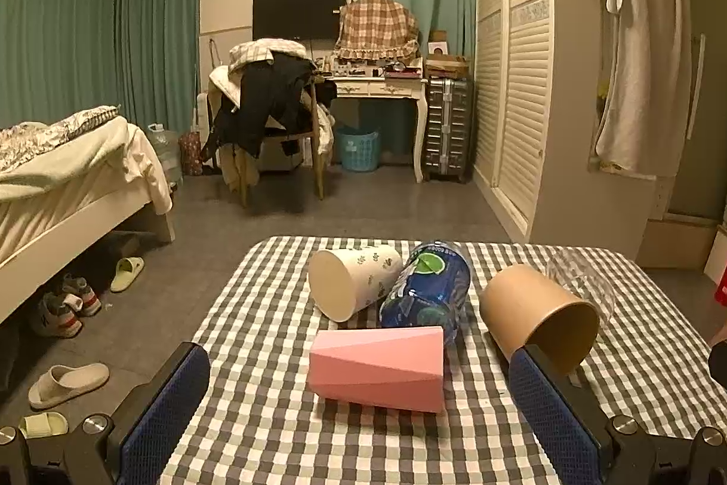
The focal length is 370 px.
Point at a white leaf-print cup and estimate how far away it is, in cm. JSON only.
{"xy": [351, 279], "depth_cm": 33.2}
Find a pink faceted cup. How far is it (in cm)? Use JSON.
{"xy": [379, 368], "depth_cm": 24.0}
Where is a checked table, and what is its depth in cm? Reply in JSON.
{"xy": [372, 479], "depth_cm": 20.4}
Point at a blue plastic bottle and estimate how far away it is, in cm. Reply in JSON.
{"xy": [429, 291], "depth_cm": 30.3}
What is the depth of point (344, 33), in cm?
239.3
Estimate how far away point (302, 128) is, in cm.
193.3
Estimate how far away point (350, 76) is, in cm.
230.5
